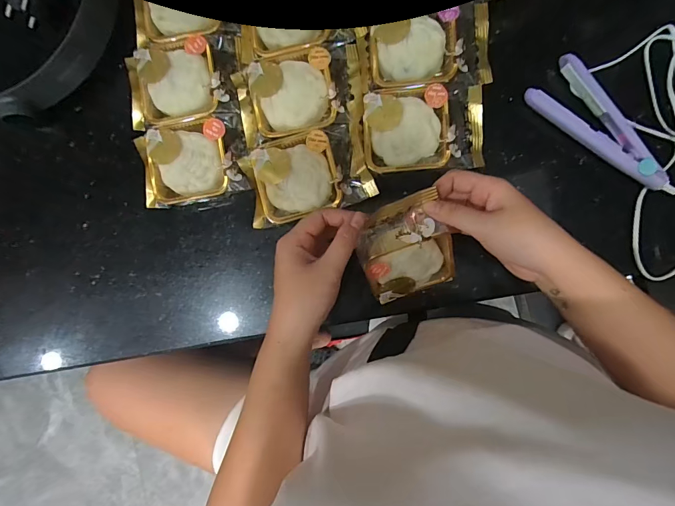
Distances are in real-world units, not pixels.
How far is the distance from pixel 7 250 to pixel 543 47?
3.355ft

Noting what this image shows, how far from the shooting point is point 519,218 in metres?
0.318

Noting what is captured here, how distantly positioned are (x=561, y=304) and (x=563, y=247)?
4.7cm

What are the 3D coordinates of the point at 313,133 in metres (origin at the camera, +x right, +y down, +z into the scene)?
(-0.026, -0.130, 0.415)

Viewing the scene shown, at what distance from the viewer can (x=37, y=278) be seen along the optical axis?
19.52 inches

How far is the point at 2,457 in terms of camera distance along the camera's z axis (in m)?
1.335

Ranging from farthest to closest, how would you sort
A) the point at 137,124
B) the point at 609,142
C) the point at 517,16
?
the point at 517,16 → the point at 137,124 → the point at 609,142

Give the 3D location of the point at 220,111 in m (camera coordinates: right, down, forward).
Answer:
(-0.132, -0.161, 0.432)

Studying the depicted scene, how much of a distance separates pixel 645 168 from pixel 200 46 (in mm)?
495

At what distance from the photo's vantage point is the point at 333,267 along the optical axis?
322 millimetres

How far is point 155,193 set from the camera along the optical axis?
441mm

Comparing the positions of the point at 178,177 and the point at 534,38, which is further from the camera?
the point at 534,38

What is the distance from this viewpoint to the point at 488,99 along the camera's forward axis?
914 millimetres

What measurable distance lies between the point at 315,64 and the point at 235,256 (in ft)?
0.778

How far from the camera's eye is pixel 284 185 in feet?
1.379

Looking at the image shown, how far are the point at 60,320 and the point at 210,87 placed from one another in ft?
1.164

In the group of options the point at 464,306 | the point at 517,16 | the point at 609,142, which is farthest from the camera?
the point at 517,16

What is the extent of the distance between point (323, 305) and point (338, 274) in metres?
0.029

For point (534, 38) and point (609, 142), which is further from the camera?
point (534, 38)

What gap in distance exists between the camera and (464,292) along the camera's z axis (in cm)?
59.6

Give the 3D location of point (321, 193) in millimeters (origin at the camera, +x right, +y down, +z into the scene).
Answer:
(-18, -65, 421)

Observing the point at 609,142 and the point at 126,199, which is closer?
the point at 609,142

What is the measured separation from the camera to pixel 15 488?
135.7cm
